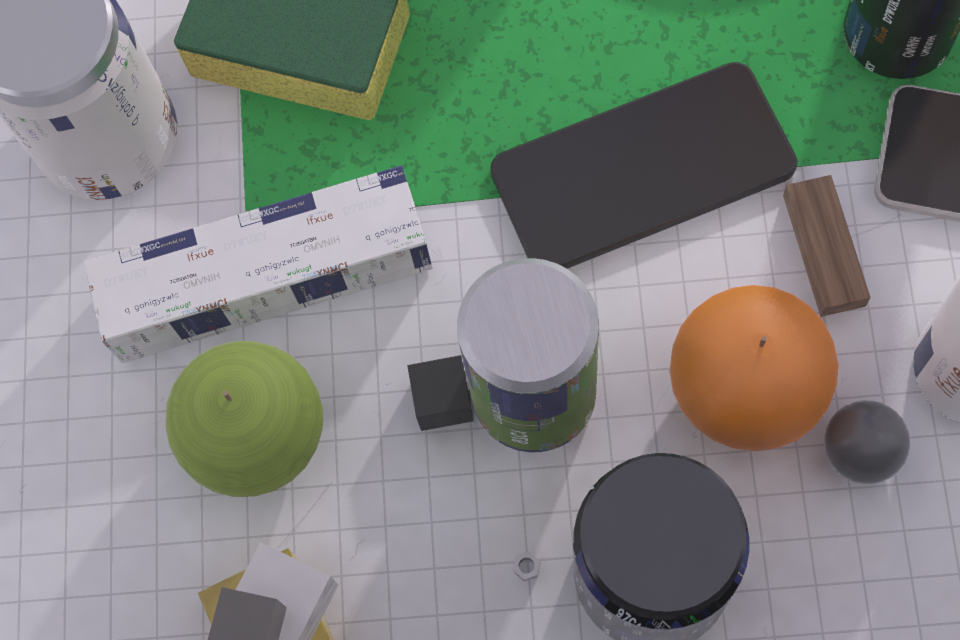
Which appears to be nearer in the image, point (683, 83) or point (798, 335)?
point (798, 335)

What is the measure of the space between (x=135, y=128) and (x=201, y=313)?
4.19 inches

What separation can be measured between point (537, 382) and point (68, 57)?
0.936 feet

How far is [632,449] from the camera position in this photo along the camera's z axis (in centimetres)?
82.9

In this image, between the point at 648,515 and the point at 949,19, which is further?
the point at 949,19

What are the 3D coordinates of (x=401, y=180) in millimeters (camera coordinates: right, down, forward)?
(-42, -75, 841)

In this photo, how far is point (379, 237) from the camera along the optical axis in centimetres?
83.1

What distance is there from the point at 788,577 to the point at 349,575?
0.741 feet

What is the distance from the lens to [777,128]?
87.2 cm

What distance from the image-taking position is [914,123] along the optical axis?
86.9 cm

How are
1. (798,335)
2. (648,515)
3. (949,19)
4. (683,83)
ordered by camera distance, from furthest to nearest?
1. (683,83)
2. (949,19)
3. (798,335)
4. (648,515)

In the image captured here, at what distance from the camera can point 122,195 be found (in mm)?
886

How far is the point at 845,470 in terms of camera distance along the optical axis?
791 millimetres

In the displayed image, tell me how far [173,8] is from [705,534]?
0.457 m

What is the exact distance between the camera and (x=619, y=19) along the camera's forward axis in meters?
0.909

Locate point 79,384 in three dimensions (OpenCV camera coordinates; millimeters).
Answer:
(-219, 35, 858)

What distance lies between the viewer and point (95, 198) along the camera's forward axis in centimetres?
88.5
